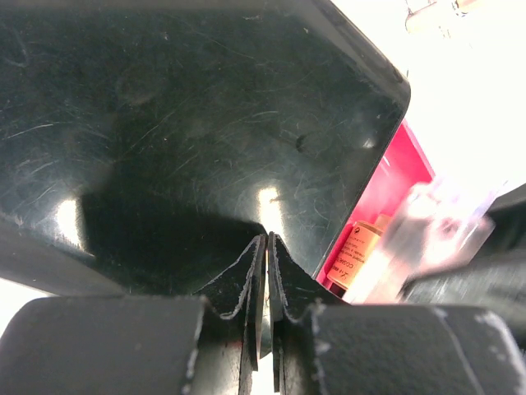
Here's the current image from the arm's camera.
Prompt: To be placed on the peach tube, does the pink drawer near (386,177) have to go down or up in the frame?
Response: down

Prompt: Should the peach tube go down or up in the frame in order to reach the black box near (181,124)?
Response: up

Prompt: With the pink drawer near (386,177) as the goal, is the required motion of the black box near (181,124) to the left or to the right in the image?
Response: right

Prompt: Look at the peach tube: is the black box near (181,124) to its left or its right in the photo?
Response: left

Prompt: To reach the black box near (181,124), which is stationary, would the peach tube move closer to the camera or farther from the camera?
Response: closer

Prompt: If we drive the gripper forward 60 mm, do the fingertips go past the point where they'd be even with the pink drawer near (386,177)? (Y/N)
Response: N

